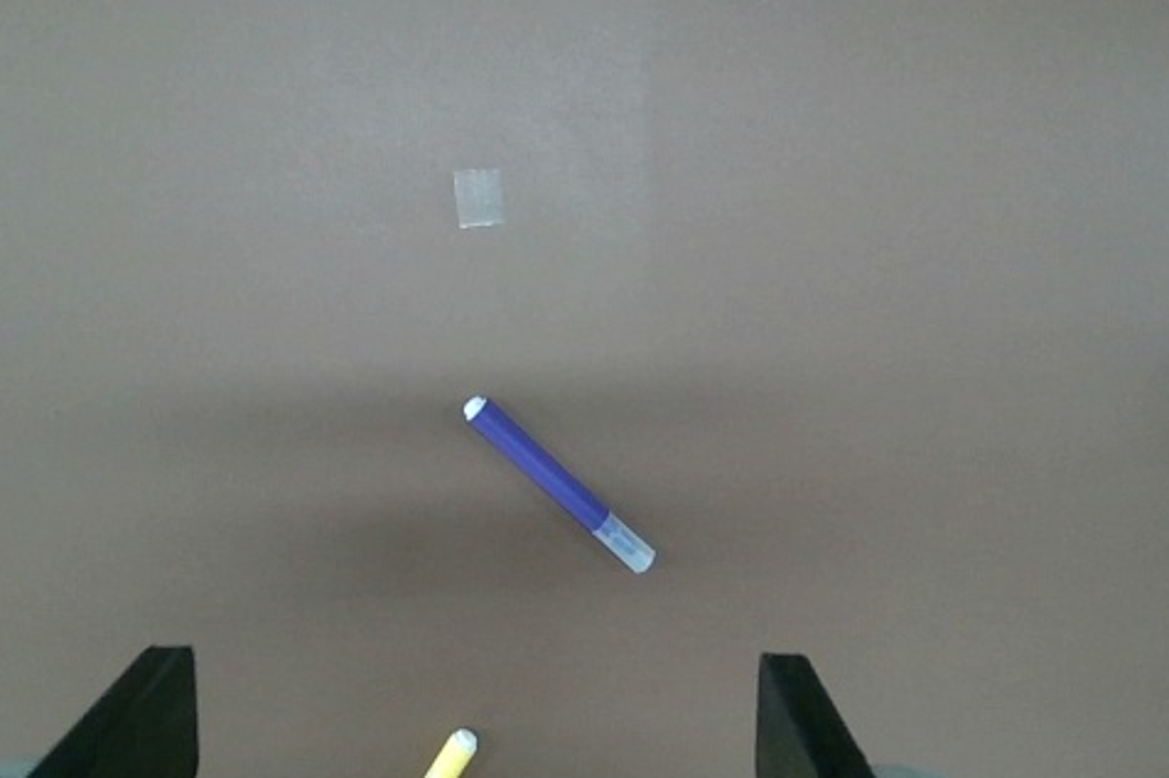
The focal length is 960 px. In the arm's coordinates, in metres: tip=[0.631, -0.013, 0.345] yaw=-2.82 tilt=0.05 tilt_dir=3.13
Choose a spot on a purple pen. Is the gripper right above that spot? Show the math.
Purple pen: at (480, 413)
Going straight down, the gripper lands at: (494, 363)
Gap right in the picture ≈ -0.008 m
Gap up in the picture ≈ -0.025 m
Picture right, in the arm's axes = (cos(yaw), sin(yaw)) = (cos(-2.82), sin(-2.82)) = (-0.949, -0.316)
Picture up, in the arm's axes = (-sin(yaw), cos(yaw)) = (0.316, -0.949)
Move = gap right × picture right + gap up × picture up = -0.008 × (-0.949, -0.316) + (-0.025) × (0.316, -0.949) = (0.000, 0.026) m
Goal = tip + move = (0.631, -0.013) + (0.000, 0.026) = (0.631, 0.013) m
Distance to move = √(0.000² + 0.026²) = 0.026 m
Lined up (within 0.02 m)? 0.026 ≥ 0.02, so no
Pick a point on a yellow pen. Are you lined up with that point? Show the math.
Yellow pen: at (460, 747)
Going straight down, the gripper lands at: (494, 363)
Gap right in the picture ≈ -0.025 m
Gap up in the picture ≈ -0.212 m
Picture right, in the arm's axes = (cos(yaw), sin(yaw)) = (cos(-2.82), sin(-2.82)) = (-0.949, -0.316)
Picture up, in the arm's axes = (-sin(yaw), cos(yaw)) = (0.316, -0.949)
Move = gap right × picture right + gap up × picture up = -0.025 × (-0.949, -0.316) + (-0.212) × (0.316, -0.949) = (-0.043, 0.209) m
Goal = tip + move = (0.631, -0.013) + (-0.043, 0.209) = (0.588, 0.196) m
Distance to move = √((-0.043)² + 0.209²) = 0.213 m
Lined up (within 0.02 m)? 0.213 ≥ 0.02, so no
